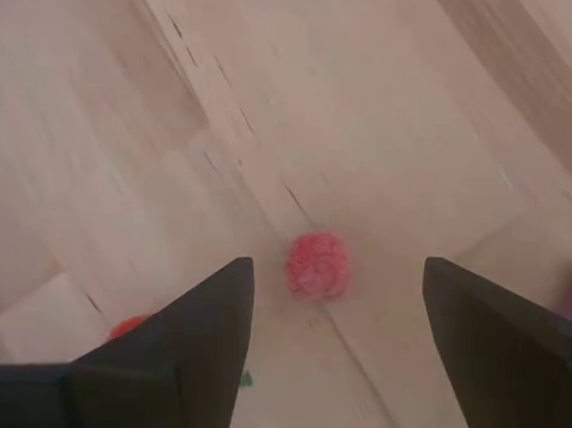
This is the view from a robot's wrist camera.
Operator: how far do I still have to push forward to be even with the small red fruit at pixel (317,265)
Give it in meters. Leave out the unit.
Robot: 0.059
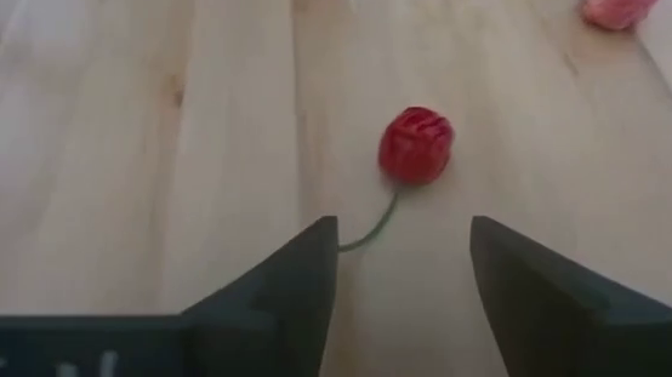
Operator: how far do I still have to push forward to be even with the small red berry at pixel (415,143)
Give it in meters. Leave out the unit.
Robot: 0.022
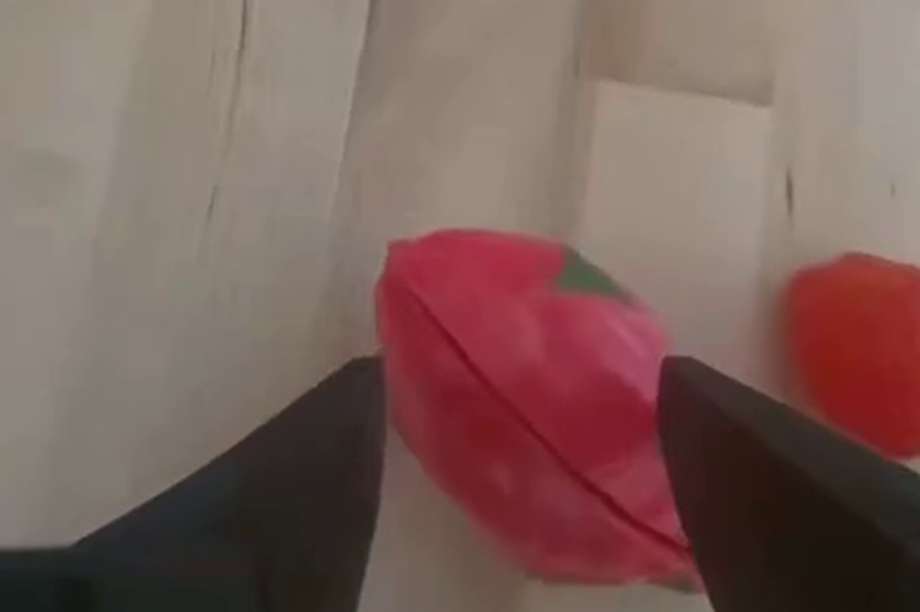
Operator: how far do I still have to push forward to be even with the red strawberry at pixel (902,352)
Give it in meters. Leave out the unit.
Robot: 0.023
